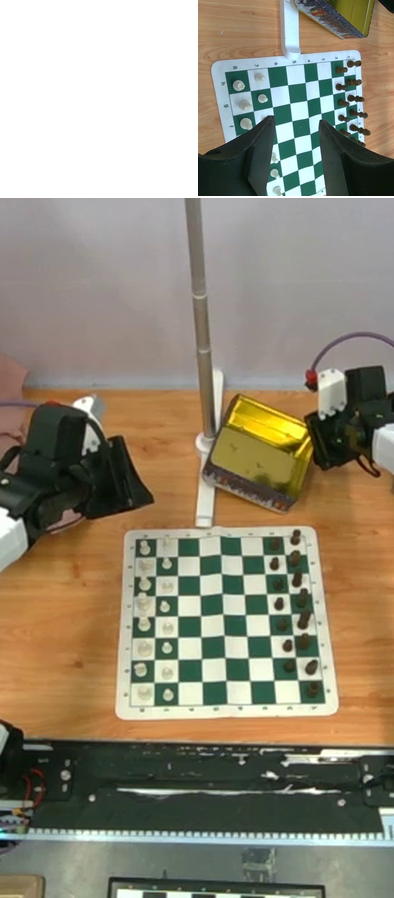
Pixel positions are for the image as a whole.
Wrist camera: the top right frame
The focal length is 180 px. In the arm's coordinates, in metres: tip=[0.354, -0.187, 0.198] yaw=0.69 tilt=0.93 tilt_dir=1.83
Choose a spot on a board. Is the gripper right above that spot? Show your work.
Board: pixel (296, 92)
Where the gripper would land: (249, 105)
Offset right in the image ≈ 0.099 m
Offset up in the image ≈ 0.023 m
Image right, in the arm's axes = (cos(yaw), sin(yaw)) = (cos(0.69), sin(0.69)) = (0.771, 0.637)
Image up, in the arm's axes = (-sin(yaw), cos(yaw)) = (-0.637, 0.771)
Move = offset right * image right + offset up * image up = 0.099 * (0.771, 0.637) + 0.023 * (-0.637, 0.771) = (0.062, 0.081) m
Target = tip + move = (0.354, -0.187) + (0.062, 0.081) = (0.416, -0.106) m
Length of the move = sqrt(0.062^2 + 0.081^2) = 0.102 m
Lined up (within 0.02 m)? 0.102 >= 0.02, so no
